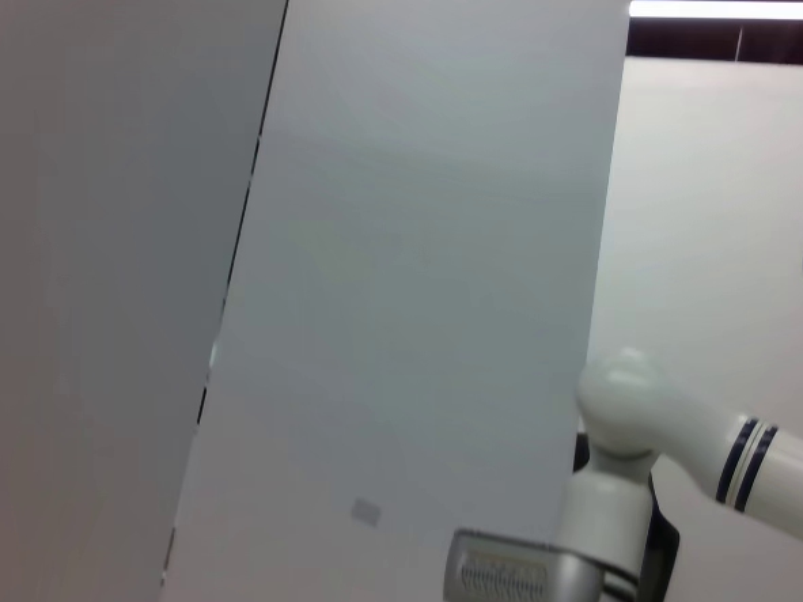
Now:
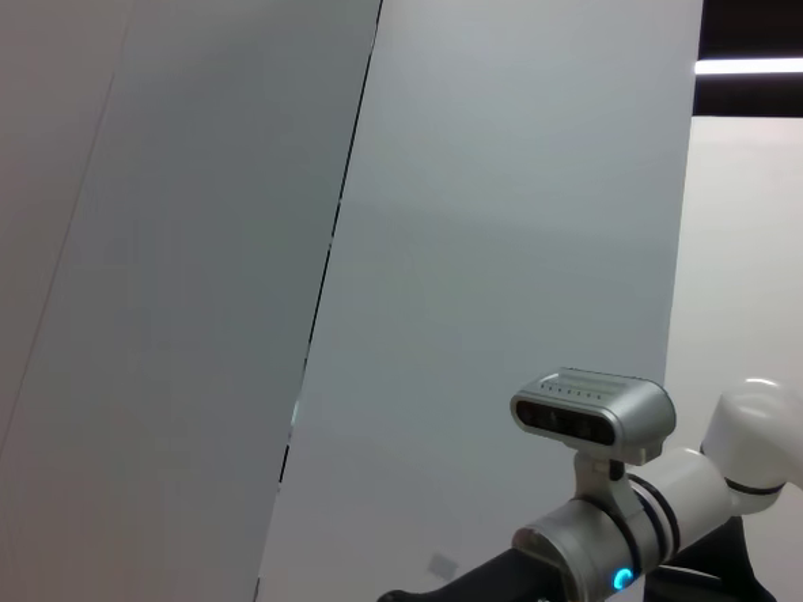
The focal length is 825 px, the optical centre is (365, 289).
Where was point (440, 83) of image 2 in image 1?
[373, 4]
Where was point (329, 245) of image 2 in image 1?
[251, 176]
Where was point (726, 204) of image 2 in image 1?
[654, 147]
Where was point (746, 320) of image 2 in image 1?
[668, 262]
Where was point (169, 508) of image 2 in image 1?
[72, 455]
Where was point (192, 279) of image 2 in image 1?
[96, 208]
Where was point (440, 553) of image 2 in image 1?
[365, 500]
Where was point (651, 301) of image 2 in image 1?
[583, 240]
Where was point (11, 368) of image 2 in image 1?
out of view
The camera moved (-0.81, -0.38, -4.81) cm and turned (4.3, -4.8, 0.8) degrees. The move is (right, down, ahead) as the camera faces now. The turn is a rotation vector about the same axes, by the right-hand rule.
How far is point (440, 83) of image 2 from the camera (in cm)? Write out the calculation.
Same point in image 1: (373, 4)
Lens distortion: small
Corrected for the turn = (373, 4) rotated by (-4.3, 4.8, -0.8) degrees = (438, 70)
Parallax in y = 70 - 83 = -13 px
Pixels from centre = 70 - 289 = -219 px
Depth = (focal length · move down - pixels from centre · move ahead) / parallax = (825 · (-0.38) - (-219) · (-4.81)) / (-13) = (-313.5 - 1053.39) / (-13) = -1366.89 / (-13) = 105.1 cm
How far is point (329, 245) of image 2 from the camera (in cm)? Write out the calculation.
Same point in image 1: (251, 176)
Lens distortion: small
Corrected for the turn = (251, 176) rotated by (-4.3, 4.8, -0.8) degrees = (320, 240)
Parallax in x = 320 - 329 = -9 px, too small to triangulate
Depth by eye ≈ 103.9 cm
